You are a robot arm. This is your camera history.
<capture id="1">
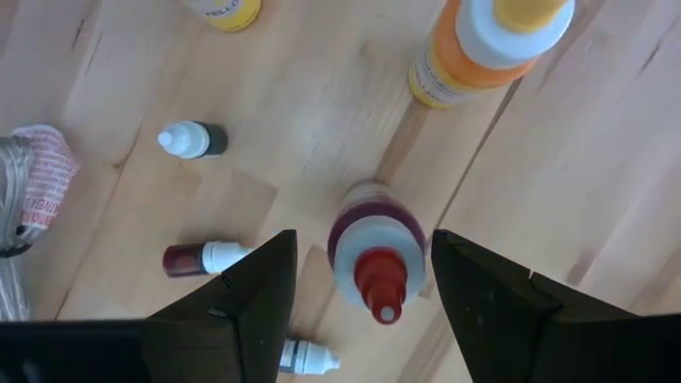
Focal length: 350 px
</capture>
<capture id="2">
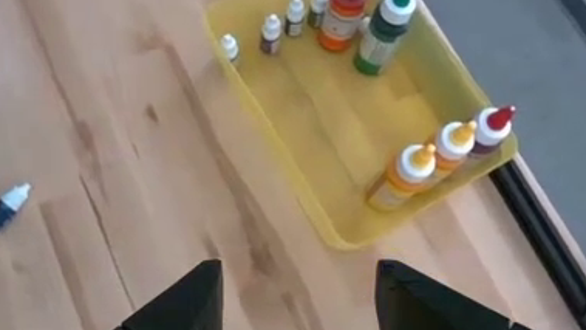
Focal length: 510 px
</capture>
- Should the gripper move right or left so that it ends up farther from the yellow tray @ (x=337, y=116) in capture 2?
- left
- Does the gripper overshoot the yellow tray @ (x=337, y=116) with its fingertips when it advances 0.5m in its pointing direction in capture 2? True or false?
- true
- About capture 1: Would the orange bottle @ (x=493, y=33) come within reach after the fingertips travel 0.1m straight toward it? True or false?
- true
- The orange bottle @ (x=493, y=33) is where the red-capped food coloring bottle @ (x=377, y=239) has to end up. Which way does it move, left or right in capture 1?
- right
